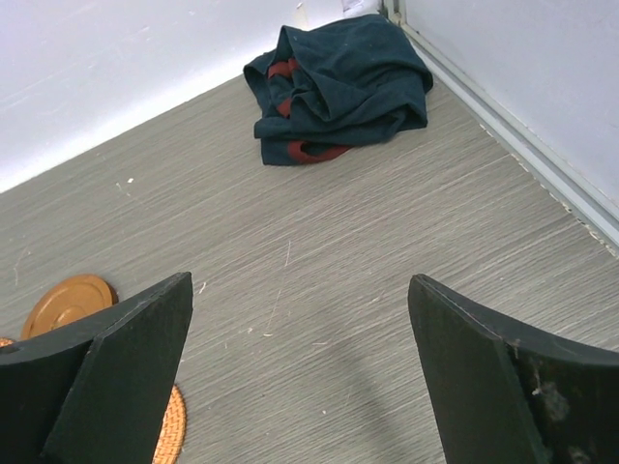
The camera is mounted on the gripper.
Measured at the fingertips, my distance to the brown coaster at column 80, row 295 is 351mm.
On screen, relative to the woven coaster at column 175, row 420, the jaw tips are higher.
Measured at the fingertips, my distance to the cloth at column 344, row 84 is 294mm.
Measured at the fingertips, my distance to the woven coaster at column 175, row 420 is 235mm.
